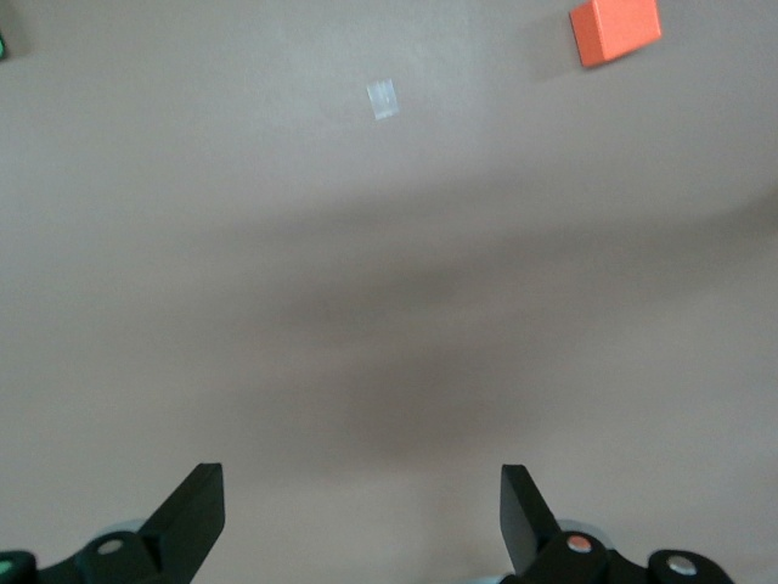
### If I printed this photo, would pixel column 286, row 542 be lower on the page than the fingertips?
Yes

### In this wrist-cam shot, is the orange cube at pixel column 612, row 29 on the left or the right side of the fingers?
Right

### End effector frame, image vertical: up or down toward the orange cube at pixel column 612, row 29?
Up

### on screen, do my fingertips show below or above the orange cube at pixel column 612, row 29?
Below

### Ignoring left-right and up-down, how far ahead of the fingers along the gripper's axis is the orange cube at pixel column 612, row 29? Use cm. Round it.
~25cm

